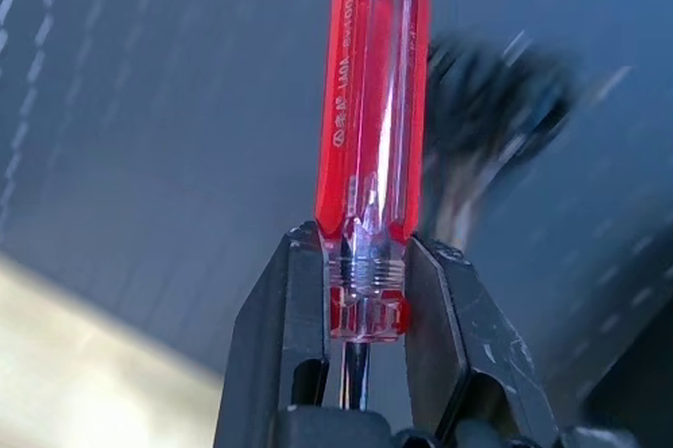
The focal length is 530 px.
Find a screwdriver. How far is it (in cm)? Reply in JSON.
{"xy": [366, 211], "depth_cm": 11.6}
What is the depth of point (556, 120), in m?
0.227
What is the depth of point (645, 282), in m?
0.292
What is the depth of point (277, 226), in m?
0.314
